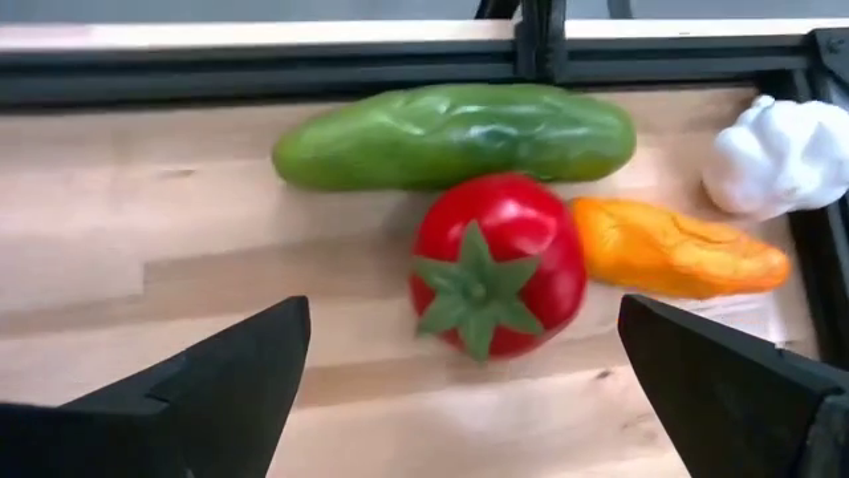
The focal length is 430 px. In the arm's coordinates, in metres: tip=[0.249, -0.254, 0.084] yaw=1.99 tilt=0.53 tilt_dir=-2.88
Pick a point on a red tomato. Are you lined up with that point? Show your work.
Red tomato: pixel (496, 304)
Where the gripper would land: (454, 313)
Error right in the image ~ 0.014 m
Error up in the image ~ 0.002 m
Image right, in the arm's axes = (cos(yaw), sin(yaw)) = (cos(1.99), sin(1.99)) = (-0.407, 0.913)
Image up, in the arm's axes = (-sin(yaw), cos(yaw)) = (-0.913, -0.407)
Move = error right * image right + error up * image up = 0.014 * (-0.407, 0.913) + 0.002 * (-0.913, -0.407) = (-0.008, 0.012) m
Goal = tip + move = (0.249, -0.254) + (-0.008, 0.012) = (0.241, -0.242) m
Distance to move = sqrt((-0.008)**2 + 0.012**2) = 0.014 m
Lined up (within 0.02 m)? 0.014 < 0.02, so yes
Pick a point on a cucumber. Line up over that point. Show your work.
Cucumber: pixel (419, 138)
Where the gripper would land: (454, 313)
Error right in the image ~ -0.011 m
Error up in the image ~ 0.068 m
Image right, in the arm's axes = (cos(yaw), sin(yaw)) = (cos(1.99), sin(1.99)) = (-0.407, 0.913)
Image up, in the arm's axes = (-sin(yaw), cos(yaw)) = (-0.913, -0.407)
Move = error right * image right + error up * image up = -0.011 * (-0.407, 0.913) + 0.068 * (-0.913, -0.407) = (-0.058, -0.038) m
Goal = tip + move = (0.249, -0.254) + (-0.058, -0.038) = (0.191, -0.292) m
Distance to move = sqrt((-0.058)**2 + (-0.038)**2) = 0.069 m
Lined up to begin with (within 0.02 m)? 0.069 >= 0.02, so no
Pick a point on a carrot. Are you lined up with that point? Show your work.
Carrot: pixel (670, 254)
Where the gripper would land: (454, 313)
Error right in the image ~ 0.099 m
Error up in the image ~ 0.025 m
Image right, in the arm's axes = (cos(yaw), sin(yaw)) = (cos(1.99), sin(1.99)) = (-0.407, 0.913)
Image up, in the arm's axes = (-sin(yaw), cos(yaw)) = (-0.913, -0.407)
Move = error right * image right + error up * image up = 0.099 * (-0.407, 0.913) + 0.025 * (-0.913, -0.407) = (-0.063, 0.080) m
Goal = tip + move = (0.249, -0.254) + (-0.063, 0.080) = (0.186, -0.174) m
Distance to move = sqrt((-0.063)**2 + 0.080**2) = 0.102 m
Lined up (within 0.02 m)? 0.102 >= 0.02, so no
